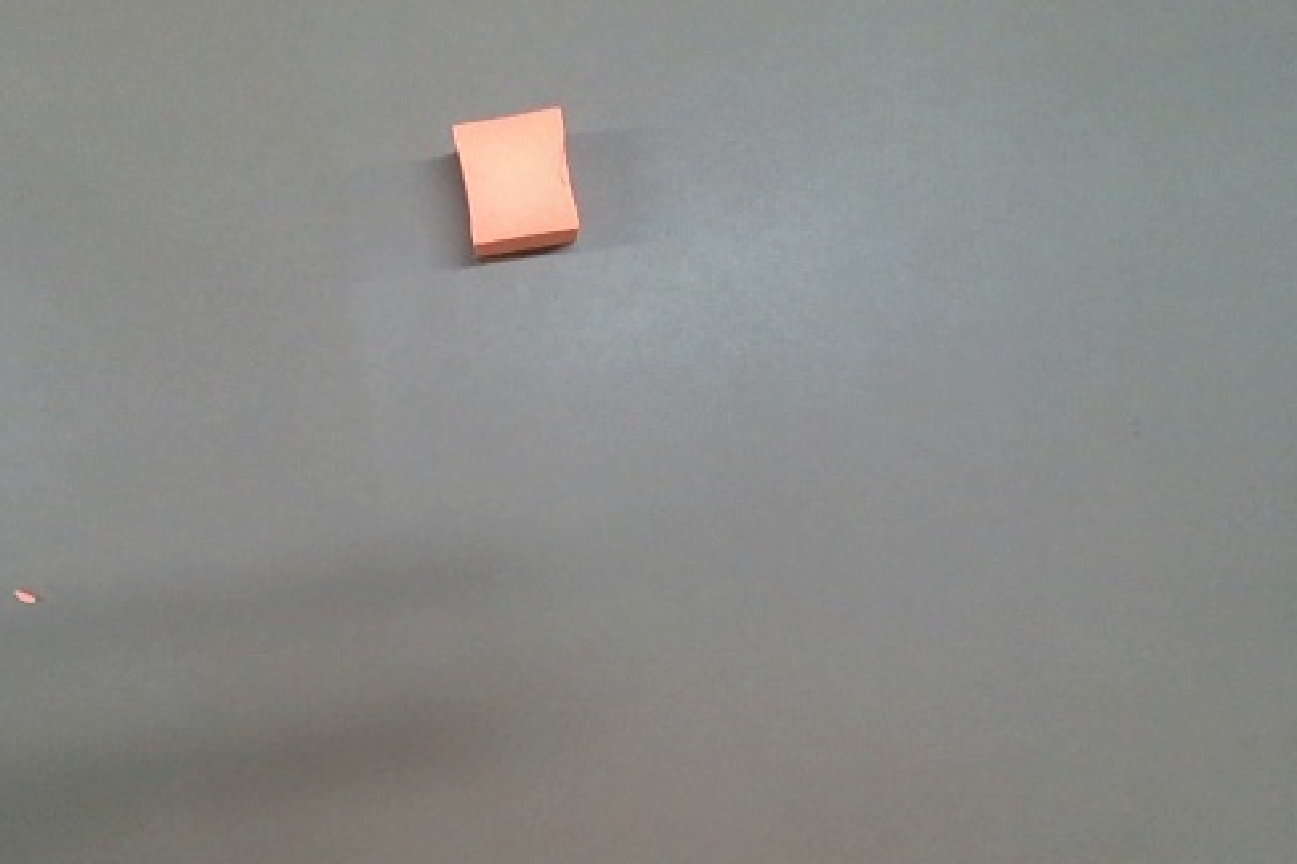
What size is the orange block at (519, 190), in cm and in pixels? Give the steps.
True size ≈ 6.9 cm
Opposite edges: (507, 118), (529, 249)
Size in pixels = √((529 - 507)² + (249 - 118)²) = 133 px
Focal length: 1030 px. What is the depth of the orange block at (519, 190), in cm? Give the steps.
Distance = focal length × true size / size in pixels = 1030 × 6.9 / 133 = 53.4 cm
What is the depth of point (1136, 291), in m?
0.620
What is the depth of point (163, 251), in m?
0.613
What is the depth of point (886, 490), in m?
0.642
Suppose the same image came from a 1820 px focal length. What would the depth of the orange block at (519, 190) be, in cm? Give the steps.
Distance = focal length × true size / size in pixels = 1820 × 6.9 / 133 = 94.4 cm
